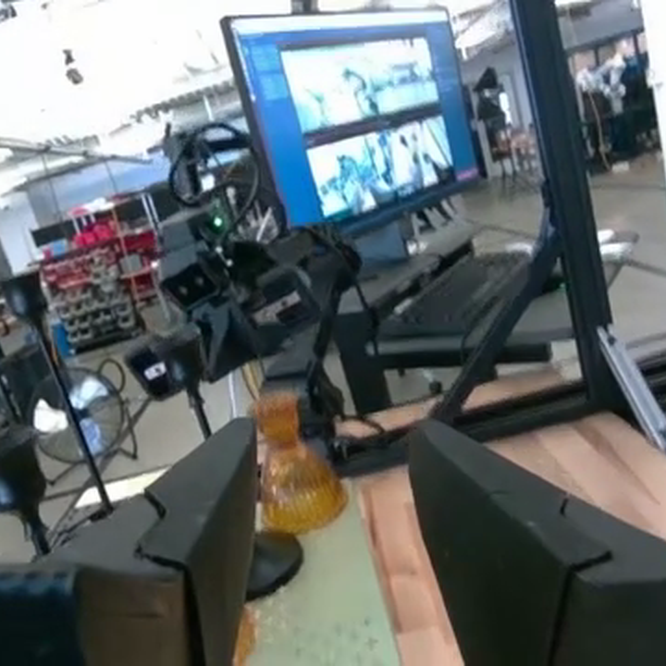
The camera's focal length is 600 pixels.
In my own camera frame, to point at the amber holder at (x=295, y=470) I have to go down.
The approach-axis offset between the TCP and the amber holder at (x=295, y=470) is 29.3 centimeters.
